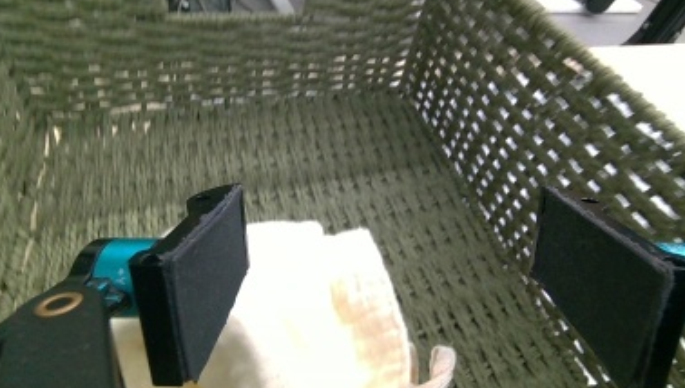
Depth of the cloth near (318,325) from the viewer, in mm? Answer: 182 millimetres.
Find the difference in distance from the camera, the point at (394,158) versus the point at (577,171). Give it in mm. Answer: 94 millimetres.
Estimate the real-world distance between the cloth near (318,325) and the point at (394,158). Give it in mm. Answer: 129 millimetres.
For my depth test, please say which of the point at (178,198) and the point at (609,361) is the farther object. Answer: The point at (178,198).
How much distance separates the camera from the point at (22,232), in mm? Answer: 201 millimetres.
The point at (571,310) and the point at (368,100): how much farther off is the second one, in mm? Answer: 219 millimetres.
